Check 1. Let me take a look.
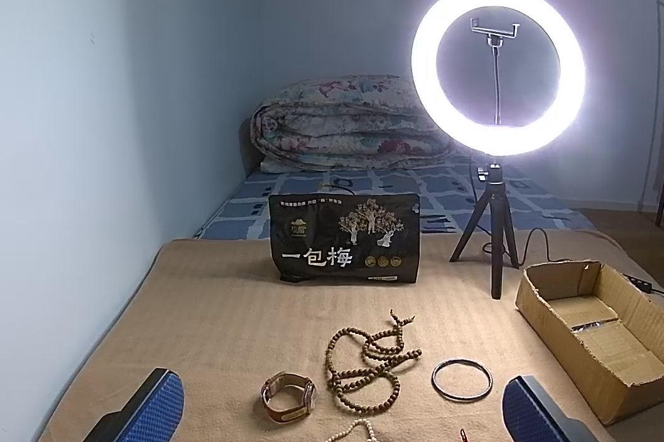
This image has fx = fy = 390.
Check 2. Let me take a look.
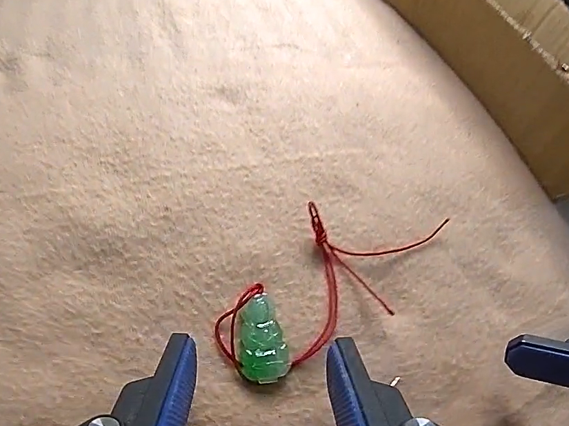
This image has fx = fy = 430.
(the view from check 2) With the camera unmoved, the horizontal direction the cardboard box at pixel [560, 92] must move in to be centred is left.
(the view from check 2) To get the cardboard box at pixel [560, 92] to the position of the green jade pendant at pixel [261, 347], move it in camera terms 16.2 centimeters to the left, 11.5 centimeters down and 4.0 centimeters back.
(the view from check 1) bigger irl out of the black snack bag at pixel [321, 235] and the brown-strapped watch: the black snack bag
